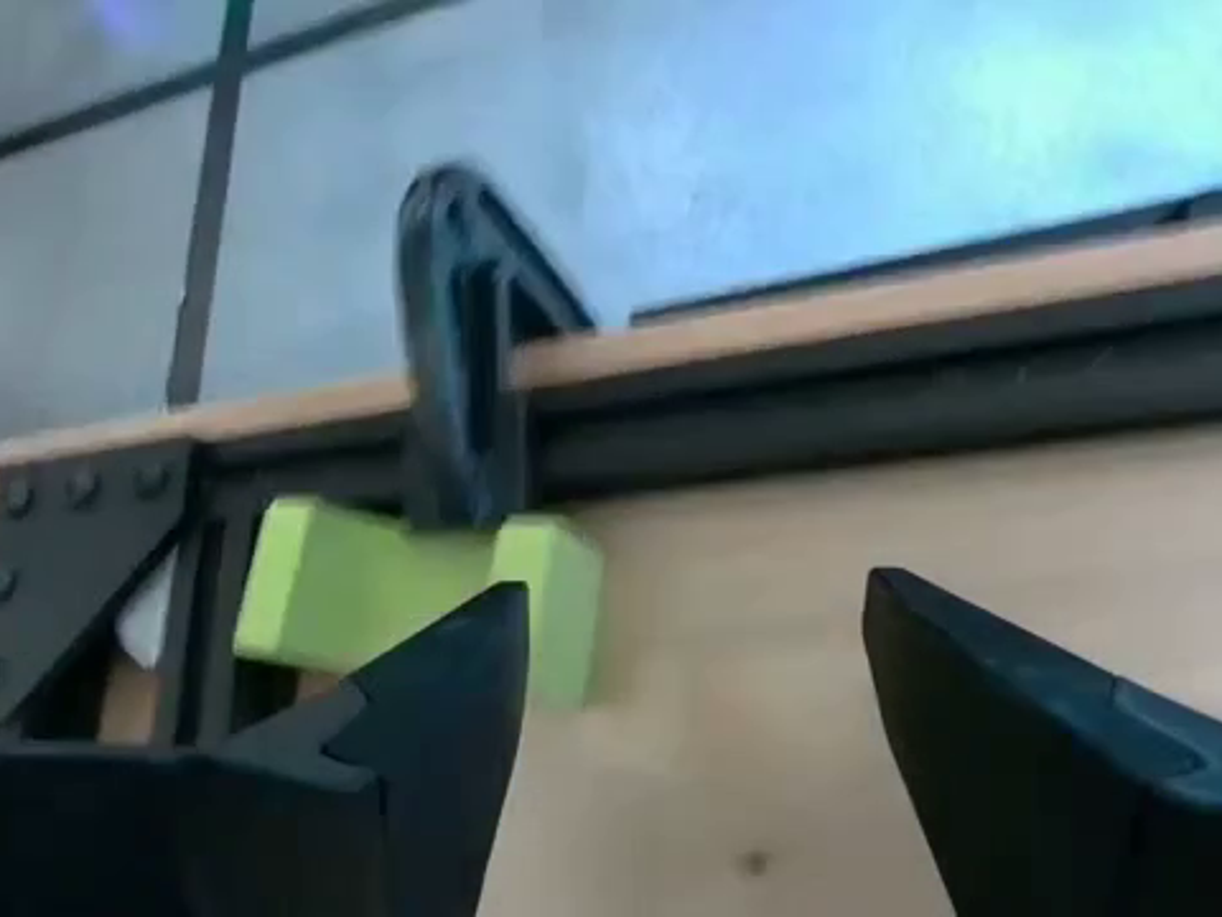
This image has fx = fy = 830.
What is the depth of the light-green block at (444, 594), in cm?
16.2
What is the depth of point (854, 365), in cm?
15.2
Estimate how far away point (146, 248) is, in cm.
160.9
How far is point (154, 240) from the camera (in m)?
1.605
